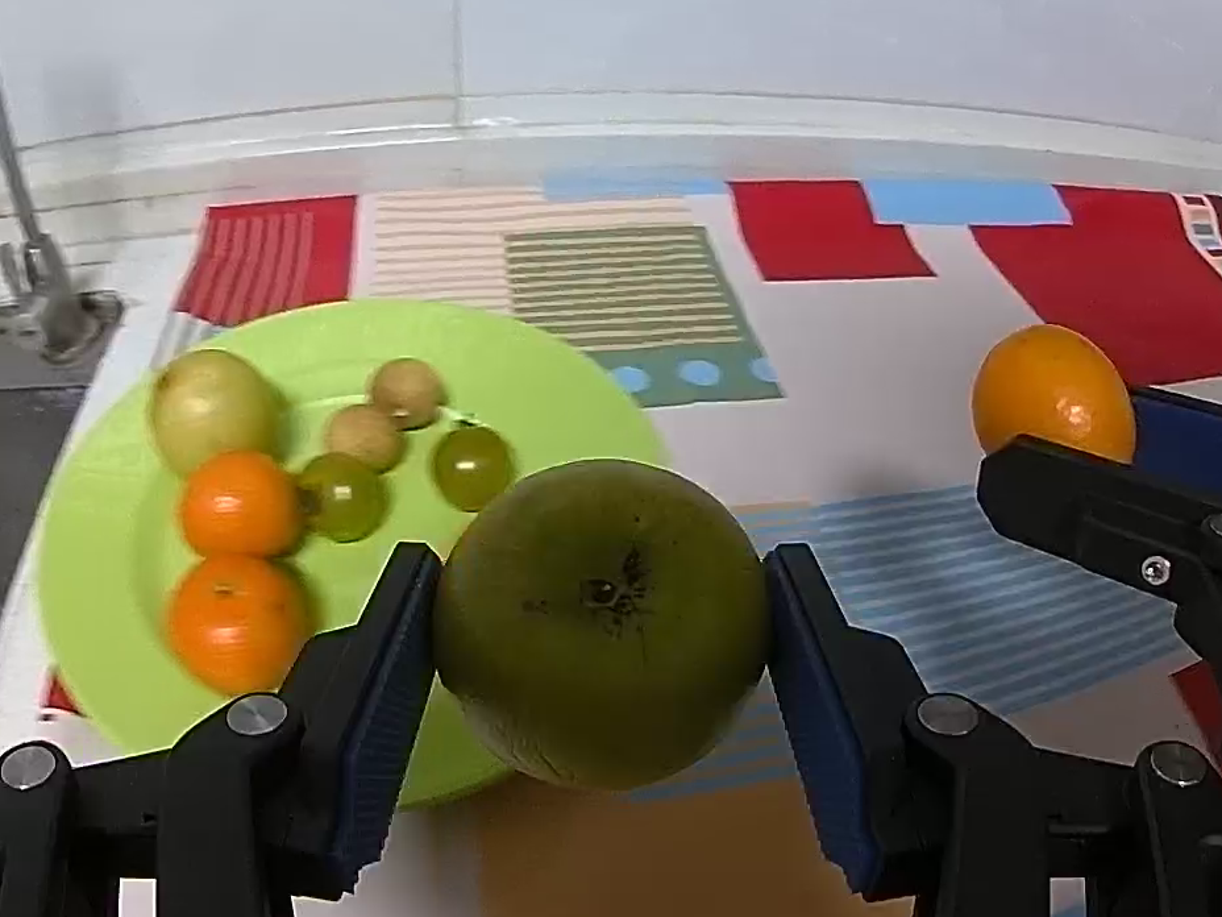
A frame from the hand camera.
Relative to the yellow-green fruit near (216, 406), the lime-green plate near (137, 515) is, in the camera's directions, 36 mm left, 40 mm down and 0 mm back.
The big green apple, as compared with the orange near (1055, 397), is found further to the left in the image.
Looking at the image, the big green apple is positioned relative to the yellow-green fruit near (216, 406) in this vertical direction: down.
